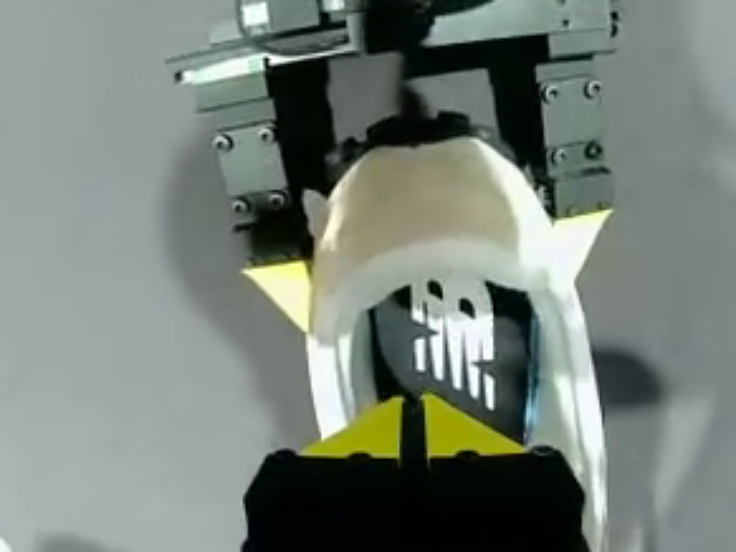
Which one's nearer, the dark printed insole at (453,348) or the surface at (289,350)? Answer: The dark printed insole at (453,348) is closer.
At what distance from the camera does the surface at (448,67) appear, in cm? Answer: The camera is 19.9cm from the surface at (448,67).
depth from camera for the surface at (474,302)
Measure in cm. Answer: About 17.5cm.
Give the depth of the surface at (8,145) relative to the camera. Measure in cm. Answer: Looks like 22.1cm.
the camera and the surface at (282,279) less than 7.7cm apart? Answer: no
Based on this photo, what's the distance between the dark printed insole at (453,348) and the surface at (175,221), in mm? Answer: About 130mm apart.
